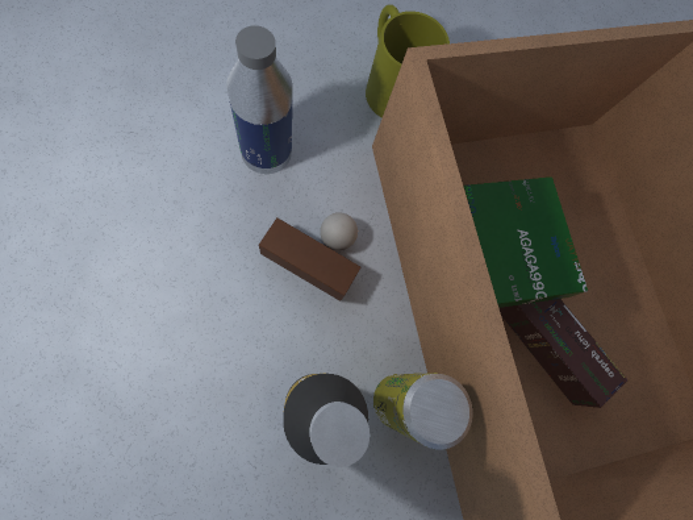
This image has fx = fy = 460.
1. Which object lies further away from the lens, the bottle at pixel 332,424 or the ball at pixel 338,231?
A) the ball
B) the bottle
A) the ball
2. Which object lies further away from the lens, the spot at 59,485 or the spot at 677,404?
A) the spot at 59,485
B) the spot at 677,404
B) the spot at 677,404
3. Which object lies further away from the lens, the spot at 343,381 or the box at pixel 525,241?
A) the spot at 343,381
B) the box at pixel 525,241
B) the box at pixel 525,241
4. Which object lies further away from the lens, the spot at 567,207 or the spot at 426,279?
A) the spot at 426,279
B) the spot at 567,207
B) the spot at 567,207
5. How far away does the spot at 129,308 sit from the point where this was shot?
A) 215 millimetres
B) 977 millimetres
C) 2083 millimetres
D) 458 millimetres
D) 458 millimetres
